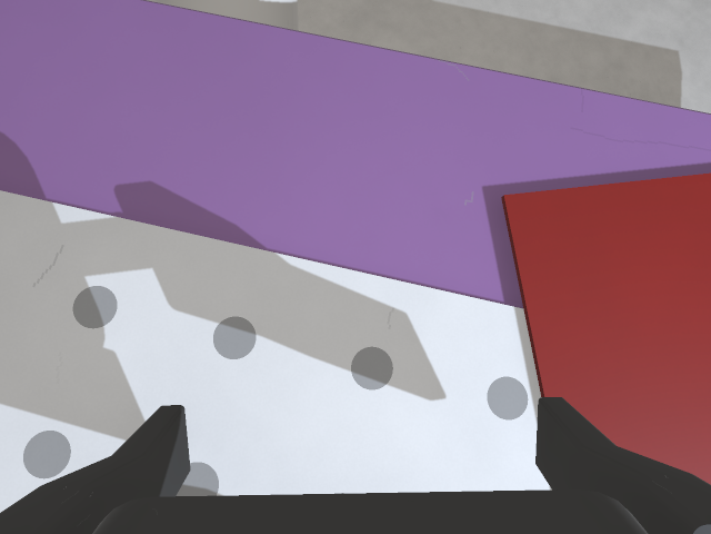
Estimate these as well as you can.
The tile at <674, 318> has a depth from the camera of 16.9 cm.
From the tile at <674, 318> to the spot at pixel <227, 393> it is 15.3 cm.
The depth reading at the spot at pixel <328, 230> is 16.9 cm.
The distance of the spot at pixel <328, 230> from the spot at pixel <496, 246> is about 6.0 cm.
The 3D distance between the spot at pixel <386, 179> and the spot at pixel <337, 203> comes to 2.0 cm.
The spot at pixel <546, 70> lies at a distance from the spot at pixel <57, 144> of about 105.9 cm.
